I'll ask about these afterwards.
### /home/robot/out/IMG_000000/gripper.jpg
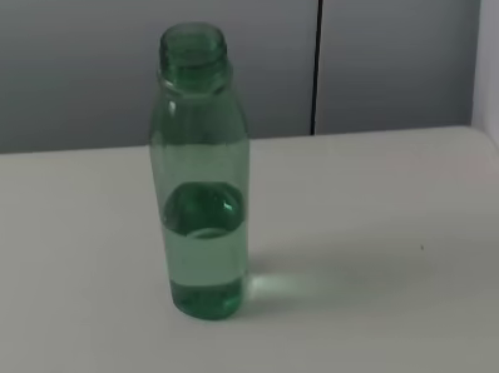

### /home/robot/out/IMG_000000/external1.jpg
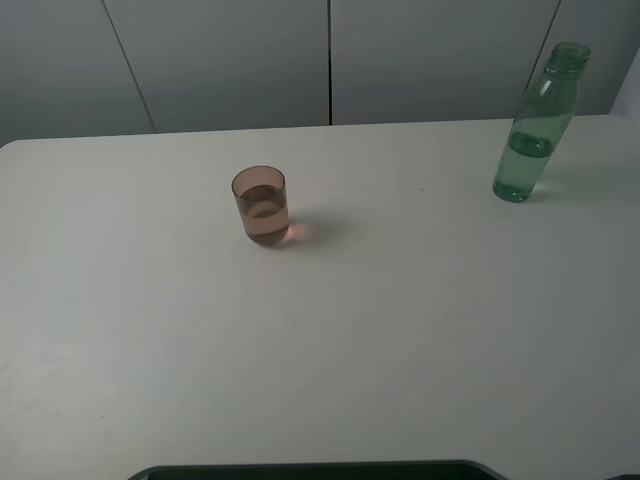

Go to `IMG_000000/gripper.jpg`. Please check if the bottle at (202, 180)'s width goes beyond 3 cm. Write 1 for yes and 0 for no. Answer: 1
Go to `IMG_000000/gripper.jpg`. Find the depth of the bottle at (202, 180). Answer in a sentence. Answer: Its depth is about 49.5 cm.
